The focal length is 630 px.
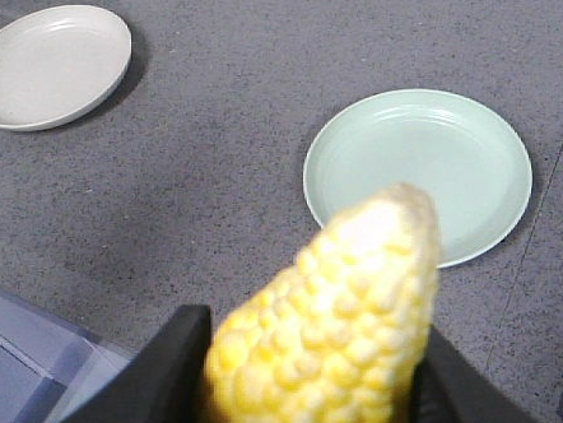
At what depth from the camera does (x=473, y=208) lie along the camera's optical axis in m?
0.537

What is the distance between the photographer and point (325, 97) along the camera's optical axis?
0.649 meters

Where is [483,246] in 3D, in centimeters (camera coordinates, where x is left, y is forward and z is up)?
(-16.1, 50.1, -2.8)

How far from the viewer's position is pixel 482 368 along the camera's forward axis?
1.538ft

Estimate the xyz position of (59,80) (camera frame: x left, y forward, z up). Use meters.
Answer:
(0.254, 0.730, 0.150)

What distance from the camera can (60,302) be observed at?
0.571 metres

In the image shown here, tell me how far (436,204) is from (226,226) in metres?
0.189

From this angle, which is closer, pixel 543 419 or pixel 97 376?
pixel 543 419

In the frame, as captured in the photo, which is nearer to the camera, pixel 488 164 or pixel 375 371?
pixel 375 371

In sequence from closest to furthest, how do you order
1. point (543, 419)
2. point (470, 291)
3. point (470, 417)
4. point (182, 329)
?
point (470, 417), point (182, 329), point (543, 419), point (470, 291)

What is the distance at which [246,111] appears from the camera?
657 millimetres

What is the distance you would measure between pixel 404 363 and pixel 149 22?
29.36 inches

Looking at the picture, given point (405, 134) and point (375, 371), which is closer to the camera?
point (375, 371)

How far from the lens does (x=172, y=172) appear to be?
62.8cm

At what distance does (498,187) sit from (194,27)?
0.410m

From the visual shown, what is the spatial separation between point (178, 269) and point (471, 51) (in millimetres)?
372

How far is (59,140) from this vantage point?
0.683 m

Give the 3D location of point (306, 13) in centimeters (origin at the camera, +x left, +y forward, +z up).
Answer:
(-2.9, 72.9, 23.1)

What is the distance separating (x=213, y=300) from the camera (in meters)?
0.539

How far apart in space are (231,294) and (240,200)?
0.098 metres

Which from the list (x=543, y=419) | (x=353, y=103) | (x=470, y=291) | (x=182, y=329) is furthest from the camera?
(x=353, y=103)

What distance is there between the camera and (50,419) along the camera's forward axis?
19.54 inches
